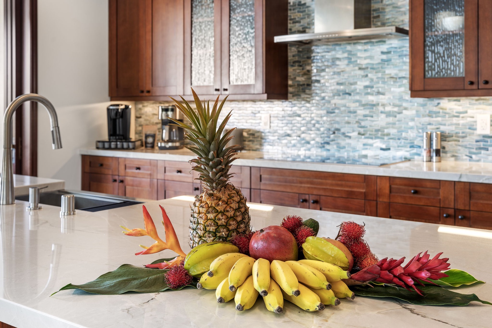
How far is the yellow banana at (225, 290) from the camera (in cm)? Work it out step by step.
Edge pixels: (221, 281), (231, 299)
Physical span ≈ 3.9 cm
Span in the image = √((231 - 221)² + (299 - 281)²) = 21 px
Focal length ≈ 460 px
Distance = focal length × physical span / span in the image = 460 × 3.9 / 21 = 85.4 cm
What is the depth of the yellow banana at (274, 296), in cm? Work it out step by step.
Edge pixels: (270, 279), (281, 312)
Physical span ≈ 6.5 cm
Span in the image = √((281 - 270)² + (312 - 279)²) = 35 px
Distance = focal length × physical span / span in the image = 460 × 6.5 / 35 = 85.4 cm
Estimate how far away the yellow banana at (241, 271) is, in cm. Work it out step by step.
Edge pixels: (255, 260), (228, 287)
Physical span ≈ 7.3 cm
Span in the image = √((255 - 228)² + (287 - 260)²) = 38 px
Distance = focal length × physical span / span in the image = 460 × 7.3 / 38 = 88.4 cm
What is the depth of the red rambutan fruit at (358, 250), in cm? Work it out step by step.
Edge pixels: (351, 253), (367, 244)
Physical span ≈ 3.9 cm
Span in the image = √((367 - 351)² + (253 - 244)²) = 18 px
Distance = focal length × physical span / span in the image = 460 × 3.9 / 18 = 99.7 cm
